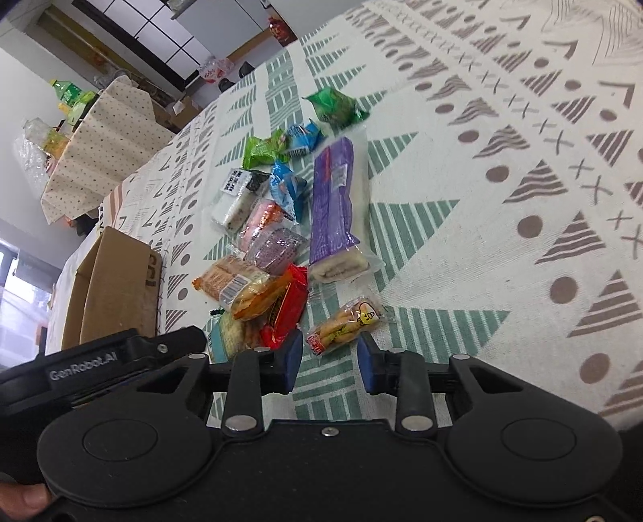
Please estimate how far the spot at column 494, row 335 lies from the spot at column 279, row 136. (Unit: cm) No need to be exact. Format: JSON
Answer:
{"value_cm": 28}
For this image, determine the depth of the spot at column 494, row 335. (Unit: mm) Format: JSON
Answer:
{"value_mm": 139}
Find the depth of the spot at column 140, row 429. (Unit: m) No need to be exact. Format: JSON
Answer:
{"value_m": 0.05}
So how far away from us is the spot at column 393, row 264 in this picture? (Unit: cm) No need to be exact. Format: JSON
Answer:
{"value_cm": 19}
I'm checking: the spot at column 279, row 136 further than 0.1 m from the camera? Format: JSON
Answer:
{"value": true}
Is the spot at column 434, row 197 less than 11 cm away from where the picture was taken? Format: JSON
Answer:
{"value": false}
